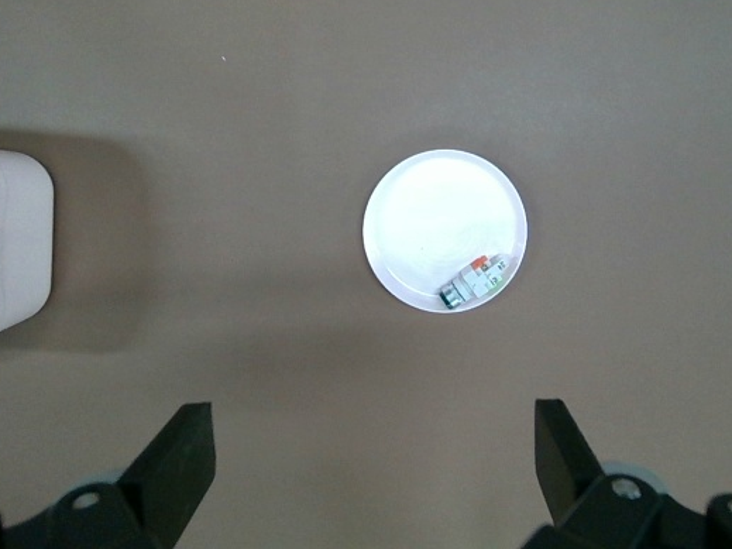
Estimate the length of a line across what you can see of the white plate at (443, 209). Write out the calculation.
Actual size ≈ 18.6 cm
Edges: (363, 231), (526, 231)
Size in the image = 526 − 363 = 163 px
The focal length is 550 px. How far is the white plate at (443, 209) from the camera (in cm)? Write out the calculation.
Depth = focal length × actual size ÷ size in the image = 550 × 18.6 ÷ 163 = 62.8 cm
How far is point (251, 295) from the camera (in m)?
0.644
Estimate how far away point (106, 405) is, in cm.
65.7
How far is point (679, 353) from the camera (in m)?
0.637
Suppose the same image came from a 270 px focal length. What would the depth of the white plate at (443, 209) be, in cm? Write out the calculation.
Depth = focal length × actual size ÷ size in the image = 270 × 18.6 ÷ 163 = 30.8 cm
